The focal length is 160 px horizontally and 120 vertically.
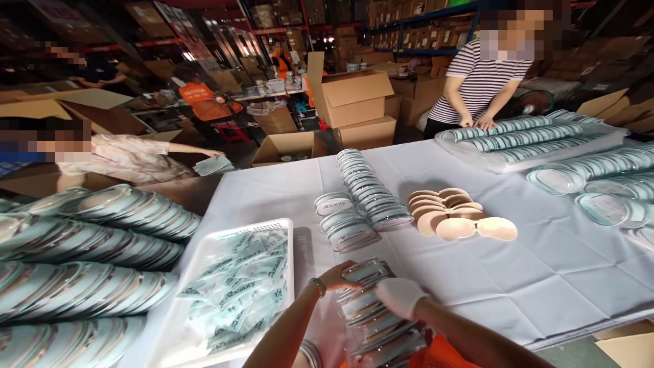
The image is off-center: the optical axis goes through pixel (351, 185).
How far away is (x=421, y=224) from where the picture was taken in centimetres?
61.2

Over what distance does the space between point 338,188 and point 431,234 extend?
491mm

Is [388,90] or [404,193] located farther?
[388,90]

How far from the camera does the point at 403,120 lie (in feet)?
8.93

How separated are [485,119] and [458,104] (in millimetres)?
200

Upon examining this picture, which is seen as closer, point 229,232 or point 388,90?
point 229,232

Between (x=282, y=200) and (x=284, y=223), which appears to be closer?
(x=284, y=223)

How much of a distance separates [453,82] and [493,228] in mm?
1077

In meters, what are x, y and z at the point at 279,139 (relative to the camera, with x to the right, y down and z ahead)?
(-0.829, -0.709, 1.878)

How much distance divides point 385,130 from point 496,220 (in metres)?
1.67

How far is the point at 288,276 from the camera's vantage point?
1.527ft

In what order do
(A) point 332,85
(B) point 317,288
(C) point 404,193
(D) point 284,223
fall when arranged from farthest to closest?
(A) point 332,85 > (C) point 404,193 > (D) point 284,223 > (B) point 317,288

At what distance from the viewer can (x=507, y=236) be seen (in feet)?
1.94

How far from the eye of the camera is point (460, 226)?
598 millimetres

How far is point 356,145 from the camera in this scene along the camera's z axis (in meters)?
2.11

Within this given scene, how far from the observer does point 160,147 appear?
116.0 centimetres

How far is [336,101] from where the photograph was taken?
148.3 centimetres

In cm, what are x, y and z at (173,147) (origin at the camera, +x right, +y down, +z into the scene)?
(-128.7, -36.2, 117.3)

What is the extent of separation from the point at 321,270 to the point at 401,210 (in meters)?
0.40

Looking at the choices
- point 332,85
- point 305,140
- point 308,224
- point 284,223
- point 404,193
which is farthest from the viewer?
point 305,140

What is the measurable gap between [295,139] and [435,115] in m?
1.45

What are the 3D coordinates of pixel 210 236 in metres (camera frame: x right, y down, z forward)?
(-0.532, 0.256, 0.613)

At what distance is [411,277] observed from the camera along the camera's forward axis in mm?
516
